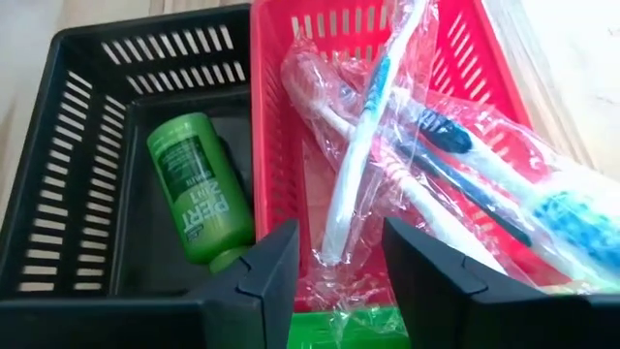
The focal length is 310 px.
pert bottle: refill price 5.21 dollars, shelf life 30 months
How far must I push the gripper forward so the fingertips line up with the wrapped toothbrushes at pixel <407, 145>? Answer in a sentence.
The fingertips would come level with the wrapped toothbrushes at pixel <407, 145> after a forward move of 31 mm.
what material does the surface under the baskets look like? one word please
wood
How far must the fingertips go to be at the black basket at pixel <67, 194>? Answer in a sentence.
Measured from the fingertips, the black basket at pixel <67, 194> is 143 mm away.
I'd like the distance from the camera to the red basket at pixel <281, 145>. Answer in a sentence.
The camera's distance to the red basket at pixel <281, 145> comes out to 159 mm.
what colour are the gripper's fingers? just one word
black
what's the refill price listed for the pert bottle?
5.21 dollars
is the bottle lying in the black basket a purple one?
no, it's green
